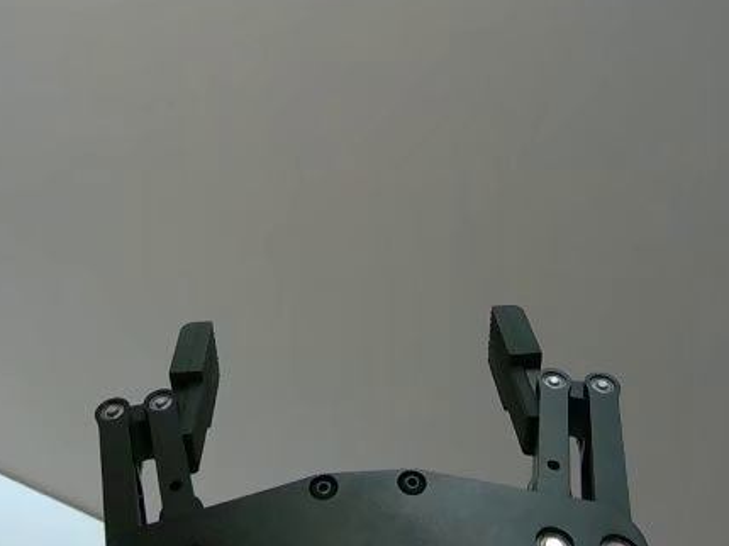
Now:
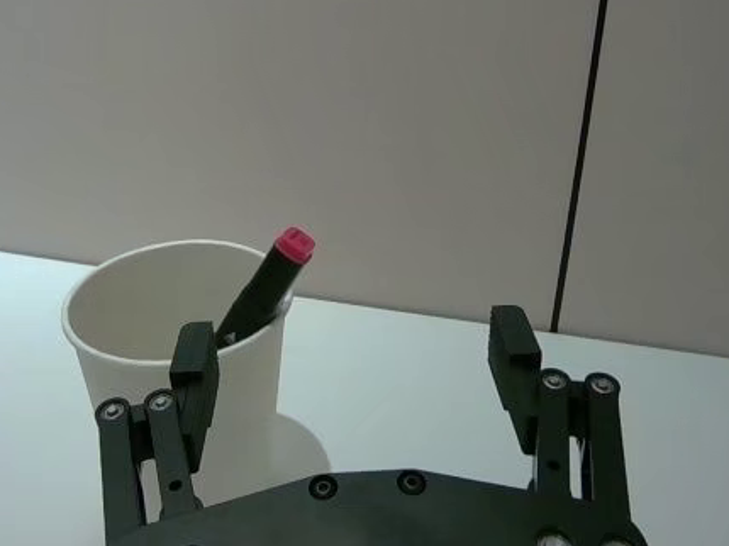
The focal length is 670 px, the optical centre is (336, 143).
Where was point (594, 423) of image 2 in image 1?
on the gripper
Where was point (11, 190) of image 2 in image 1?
[61, 410]
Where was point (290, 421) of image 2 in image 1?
out of view
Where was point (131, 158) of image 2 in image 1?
hidden
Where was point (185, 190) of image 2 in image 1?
[260, 466]
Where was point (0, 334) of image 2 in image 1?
out of view
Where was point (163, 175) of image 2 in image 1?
[239, 440]
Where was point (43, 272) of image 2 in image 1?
[68, 523]
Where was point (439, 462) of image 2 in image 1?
out of view
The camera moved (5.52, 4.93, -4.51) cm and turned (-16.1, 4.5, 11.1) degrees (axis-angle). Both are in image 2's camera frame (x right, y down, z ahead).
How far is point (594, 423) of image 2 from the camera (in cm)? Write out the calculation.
Match in image 1: it moves with the camera, so can't triangulate
Estimated depth ≈ 13.1 cm
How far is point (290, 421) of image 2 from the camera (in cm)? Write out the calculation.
Match in image 1: out of view, so can't triangulate
Estimated depth ≈ 35.9 cm
